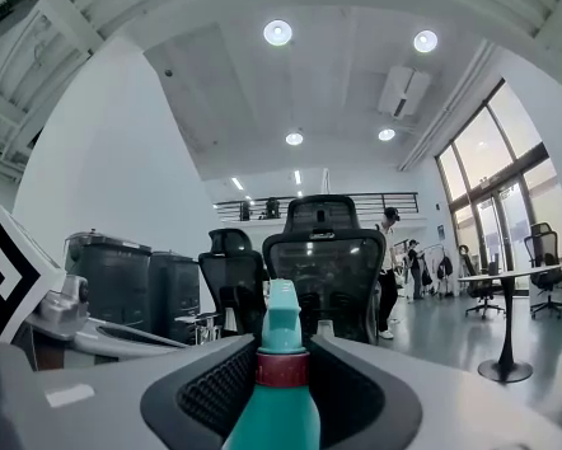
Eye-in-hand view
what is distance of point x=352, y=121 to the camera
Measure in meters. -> roughly 5.119 m
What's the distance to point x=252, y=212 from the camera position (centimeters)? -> roughly 689.9 cm
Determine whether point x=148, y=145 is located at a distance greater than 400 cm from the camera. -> no
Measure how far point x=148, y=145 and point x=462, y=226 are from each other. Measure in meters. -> roughly 6.921 m
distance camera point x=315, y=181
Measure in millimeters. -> roughly 6705 mm
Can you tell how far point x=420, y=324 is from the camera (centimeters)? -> roughly 230.4 cm
